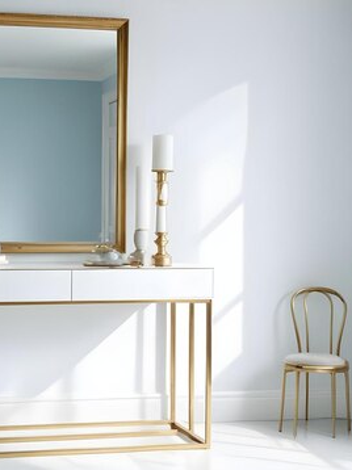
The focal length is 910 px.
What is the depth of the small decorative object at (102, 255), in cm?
423.0
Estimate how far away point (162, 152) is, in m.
4.473
